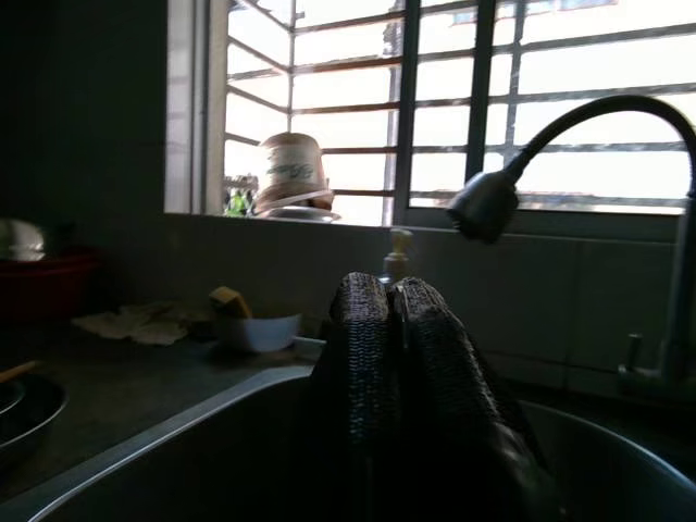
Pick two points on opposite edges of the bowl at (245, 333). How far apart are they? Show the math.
Real size ≈ 11.7 cm
Opposite edges: (215, 333), (297, 333)
Size in the image = 297 − 215 = 82 px
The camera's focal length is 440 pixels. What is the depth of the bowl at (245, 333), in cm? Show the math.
Distance from the camera = focal length × real size / size in the image = 440 × 11.7 / 82 = 62.8 cm
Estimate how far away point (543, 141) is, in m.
0.370
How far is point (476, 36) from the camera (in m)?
0.631
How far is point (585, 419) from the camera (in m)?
0.470
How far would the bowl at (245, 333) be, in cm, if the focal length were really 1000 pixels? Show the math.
Distance from the camera = focal length × real size / size in the image = 1000 × 11.7 / 82 = 142.7 cm
